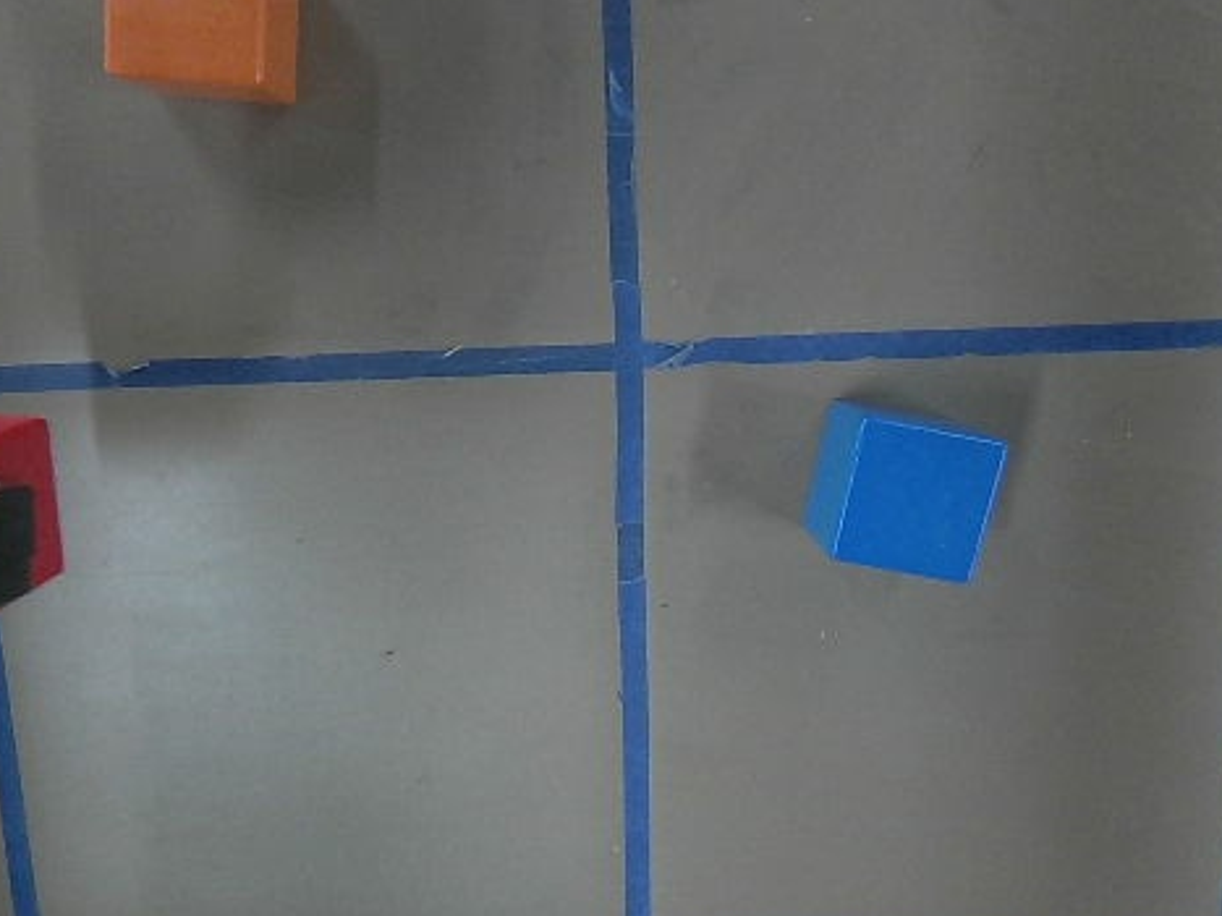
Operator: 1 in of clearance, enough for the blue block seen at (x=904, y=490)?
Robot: no
